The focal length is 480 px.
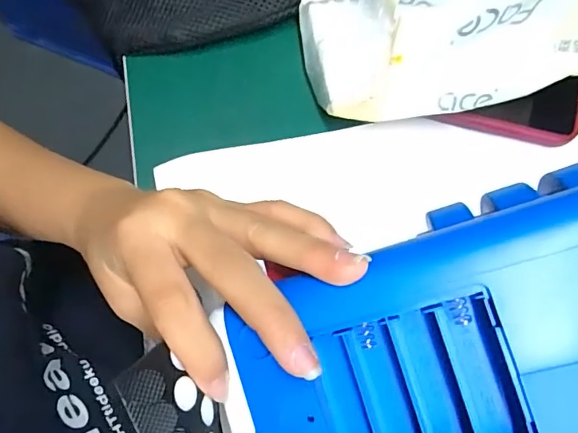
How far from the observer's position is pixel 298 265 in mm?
169

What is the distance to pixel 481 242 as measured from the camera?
0.162 metres

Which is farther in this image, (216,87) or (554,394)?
(216,87)

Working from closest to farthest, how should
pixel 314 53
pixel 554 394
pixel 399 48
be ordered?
pixel 554 394, pixel 399 48, pixel 314 53

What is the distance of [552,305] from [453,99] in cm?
20.5

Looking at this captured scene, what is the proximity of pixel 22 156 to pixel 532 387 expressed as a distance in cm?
27.6

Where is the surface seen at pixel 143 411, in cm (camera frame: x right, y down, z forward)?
(-4.7, 6.3, 14.6)

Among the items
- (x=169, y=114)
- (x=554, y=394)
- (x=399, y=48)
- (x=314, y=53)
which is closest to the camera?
(x=554, y=394)

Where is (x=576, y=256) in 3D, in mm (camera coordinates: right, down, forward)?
(85, 13, 149)

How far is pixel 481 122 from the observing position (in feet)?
1.166

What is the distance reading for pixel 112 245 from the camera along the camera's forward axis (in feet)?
0.588

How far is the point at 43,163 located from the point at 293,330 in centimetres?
19.6

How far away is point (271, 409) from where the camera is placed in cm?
16.5

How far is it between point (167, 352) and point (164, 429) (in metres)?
0.025

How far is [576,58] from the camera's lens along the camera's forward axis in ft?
1.078

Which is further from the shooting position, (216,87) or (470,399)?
(216,87)

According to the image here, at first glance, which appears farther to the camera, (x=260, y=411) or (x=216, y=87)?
(x=216, y=87)

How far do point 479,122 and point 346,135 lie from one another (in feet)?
0.304

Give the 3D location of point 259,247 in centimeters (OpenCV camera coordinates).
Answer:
(-1.1, 1.2, 17.8)

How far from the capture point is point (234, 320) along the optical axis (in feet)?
0.557

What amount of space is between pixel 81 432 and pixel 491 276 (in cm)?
22.8

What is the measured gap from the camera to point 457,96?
1.066ft

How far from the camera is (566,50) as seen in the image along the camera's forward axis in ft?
1.074
